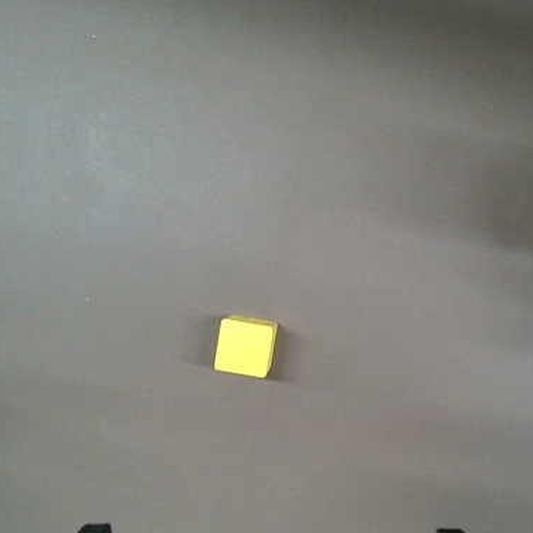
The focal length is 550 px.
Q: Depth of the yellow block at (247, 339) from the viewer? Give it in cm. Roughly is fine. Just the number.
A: 51
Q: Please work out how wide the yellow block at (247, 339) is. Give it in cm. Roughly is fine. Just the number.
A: 5
